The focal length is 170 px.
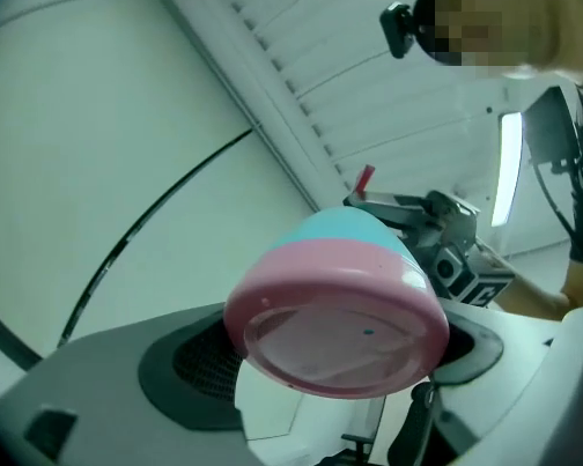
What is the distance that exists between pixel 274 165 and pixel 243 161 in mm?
335

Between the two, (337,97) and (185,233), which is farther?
(337,97)

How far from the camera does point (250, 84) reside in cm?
114.6

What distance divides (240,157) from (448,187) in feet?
6.75

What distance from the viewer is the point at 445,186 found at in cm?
136.1

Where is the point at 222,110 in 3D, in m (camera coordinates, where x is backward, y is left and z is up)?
(-1.149, 0.566, 0.918)

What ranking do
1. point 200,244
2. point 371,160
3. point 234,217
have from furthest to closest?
point 371,160 > point 234,217 > point 200,244

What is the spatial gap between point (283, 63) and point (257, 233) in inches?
58.23

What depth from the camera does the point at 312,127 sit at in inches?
60.04

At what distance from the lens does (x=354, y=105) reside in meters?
1.21

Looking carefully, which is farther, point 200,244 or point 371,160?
point 371,160

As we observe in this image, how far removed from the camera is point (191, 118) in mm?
971

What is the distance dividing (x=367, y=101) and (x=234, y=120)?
1.12 m

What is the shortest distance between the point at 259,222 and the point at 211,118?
0.85 meters

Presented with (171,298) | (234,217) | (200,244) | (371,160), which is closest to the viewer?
(171,298)

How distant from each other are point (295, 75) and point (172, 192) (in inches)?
53.40

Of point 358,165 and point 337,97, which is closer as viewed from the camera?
point 337,97

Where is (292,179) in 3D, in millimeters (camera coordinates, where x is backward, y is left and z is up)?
(-1670, 3, 520)

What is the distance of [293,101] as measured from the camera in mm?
1354

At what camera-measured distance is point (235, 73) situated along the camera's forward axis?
109.6cm

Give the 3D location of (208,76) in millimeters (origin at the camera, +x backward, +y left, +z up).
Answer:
(-1040, 712, 1187)

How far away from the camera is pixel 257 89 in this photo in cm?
116.3

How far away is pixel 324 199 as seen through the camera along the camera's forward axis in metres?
1.78
